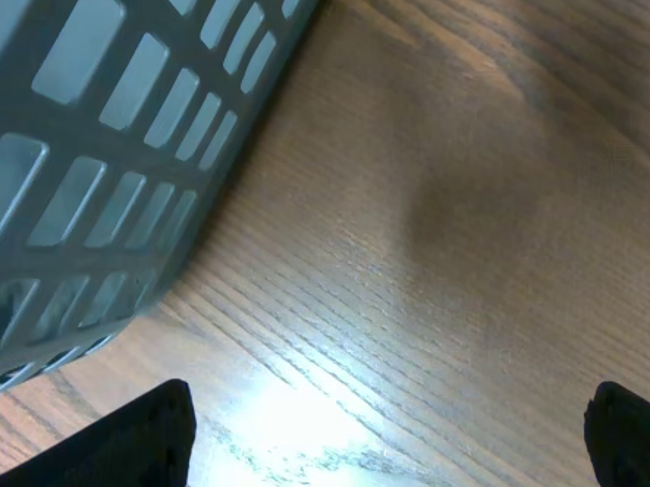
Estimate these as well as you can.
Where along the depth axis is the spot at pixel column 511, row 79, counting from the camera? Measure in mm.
Approximately 229 millimetres.

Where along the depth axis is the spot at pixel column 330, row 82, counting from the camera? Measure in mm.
Approximately 248 millimetres.

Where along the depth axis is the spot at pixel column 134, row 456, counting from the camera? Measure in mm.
Approximately 84 millimetres.

